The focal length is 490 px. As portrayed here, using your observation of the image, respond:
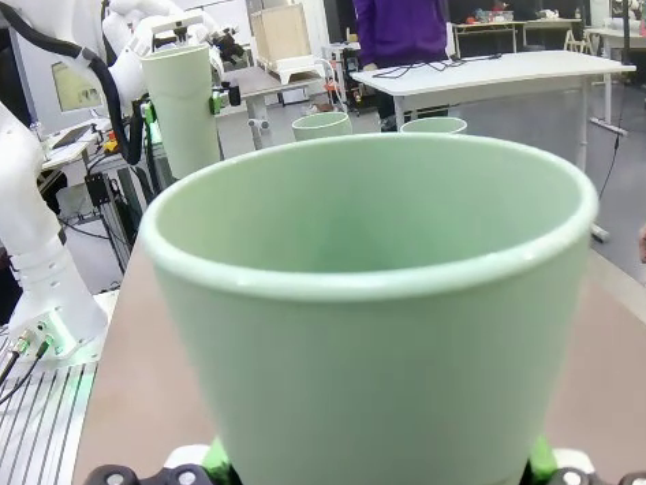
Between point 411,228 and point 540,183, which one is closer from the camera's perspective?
point 540,183

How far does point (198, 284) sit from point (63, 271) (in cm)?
85.9

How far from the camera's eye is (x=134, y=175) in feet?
8.555

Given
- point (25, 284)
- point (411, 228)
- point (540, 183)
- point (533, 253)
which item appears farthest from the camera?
point (25, 284)

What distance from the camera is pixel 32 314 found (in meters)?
0.786

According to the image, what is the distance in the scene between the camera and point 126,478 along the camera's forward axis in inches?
3.51

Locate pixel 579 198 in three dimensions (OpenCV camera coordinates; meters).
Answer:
(0.043, -0.008, 0.075)

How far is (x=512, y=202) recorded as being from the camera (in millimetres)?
101

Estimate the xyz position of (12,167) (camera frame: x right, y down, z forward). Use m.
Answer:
(-0.506, -0.124, 0.682)

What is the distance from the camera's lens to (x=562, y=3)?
544.4 cm

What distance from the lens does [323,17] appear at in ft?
18.159

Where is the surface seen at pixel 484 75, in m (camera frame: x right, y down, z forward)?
(0.621, -0.654, 1.762)

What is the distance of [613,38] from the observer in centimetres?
322.2

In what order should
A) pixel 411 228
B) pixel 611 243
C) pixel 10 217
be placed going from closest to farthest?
pixel 411 228 < pixel 10 217 < pixel 611 243

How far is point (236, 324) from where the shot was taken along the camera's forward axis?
0.063m

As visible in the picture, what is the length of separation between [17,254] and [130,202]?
77.97 inches

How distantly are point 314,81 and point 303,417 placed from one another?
2.312 metres

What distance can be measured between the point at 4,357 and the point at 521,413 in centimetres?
103.8

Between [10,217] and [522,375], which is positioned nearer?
[522,375]

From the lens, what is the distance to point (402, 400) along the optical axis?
6.5cm

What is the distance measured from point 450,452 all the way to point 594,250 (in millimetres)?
2504

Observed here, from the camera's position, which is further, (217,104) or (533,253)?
(217,104)

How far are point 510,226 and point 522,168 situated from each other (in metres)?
0.013
